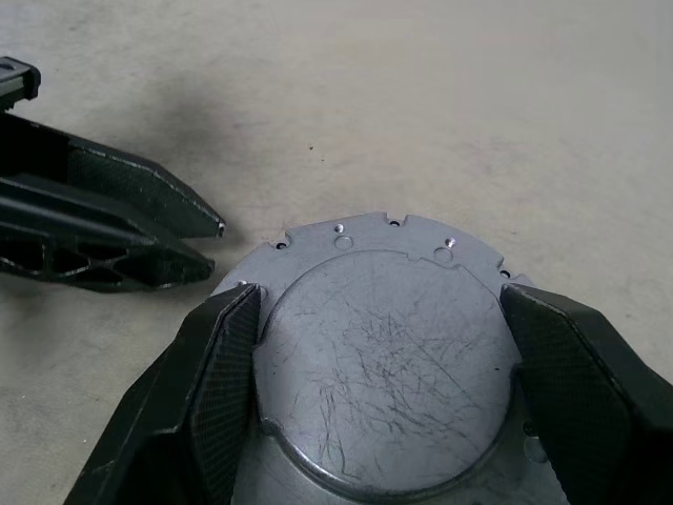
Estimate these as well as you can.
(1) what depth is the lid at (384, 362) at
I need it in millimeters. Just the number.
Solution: 89
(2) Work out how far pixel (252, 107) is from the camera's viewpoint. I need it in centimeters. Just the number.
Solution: 18.3
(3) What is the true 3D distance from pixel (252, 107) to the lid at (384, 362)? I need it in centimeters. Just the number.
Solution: 13.7
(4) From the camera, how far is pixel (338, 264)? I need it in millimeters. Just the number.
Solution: 104
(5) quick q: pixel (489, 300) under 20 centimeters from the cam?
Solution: Yes.
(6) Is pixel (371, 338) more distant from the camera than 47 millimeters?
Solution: Yes.
